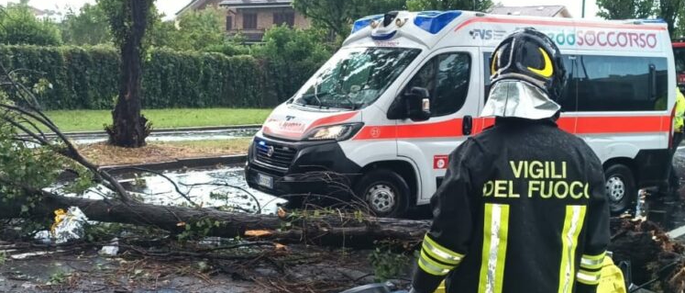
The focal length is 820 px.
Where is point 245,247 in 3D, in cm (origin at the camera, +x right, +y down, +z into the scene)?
(-82, 85, 686)

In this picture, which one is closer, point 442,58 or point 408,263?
point 408,263

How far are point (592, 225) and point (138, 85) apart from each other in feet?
44.2

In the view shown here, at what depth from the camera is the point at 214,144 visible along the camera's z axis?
53.2 feet

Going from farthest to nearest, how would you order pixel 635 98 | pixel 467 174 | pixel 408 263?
pixel 635 98 → pixel 408 263 → pixel 467 174

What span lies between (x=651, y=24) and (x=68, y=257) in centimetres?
779

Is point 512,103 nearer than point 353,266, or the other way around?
point 512,103

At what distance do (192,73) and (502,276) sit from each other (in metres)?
29.2

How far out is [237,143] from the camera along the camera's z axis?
16.6m

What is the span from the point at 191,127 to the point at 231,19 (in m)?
43.2

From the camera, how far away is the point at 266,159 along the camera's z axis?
8774 millimetres

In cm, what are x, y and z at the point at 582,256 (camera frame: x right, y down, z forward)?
(80, 37, 284)

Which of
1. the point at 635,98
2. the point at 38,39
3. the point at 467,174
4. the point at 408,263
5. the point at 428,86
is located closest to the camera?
the point at 467,174

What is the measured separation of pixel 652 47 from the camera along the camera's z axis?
1070 centimetres

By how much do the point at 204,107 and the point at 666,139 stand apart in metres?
22.9

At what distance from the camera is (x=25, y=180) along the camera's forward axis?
7.31 metres

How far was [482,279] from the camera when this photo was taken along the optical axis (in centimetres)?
269

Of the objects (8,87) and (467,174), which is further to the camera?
(8,87)

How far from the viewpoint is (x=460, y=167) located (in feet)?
8.84

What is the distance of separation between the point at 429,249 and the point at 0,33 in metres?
29.3

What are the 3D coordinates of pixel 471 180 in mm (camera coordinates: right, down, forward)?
(408, 108, 2669)

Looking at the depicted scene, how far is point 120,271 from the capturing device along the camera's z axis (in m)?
6.36

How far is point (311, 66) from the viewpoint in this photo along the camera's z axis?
3451 centimetres
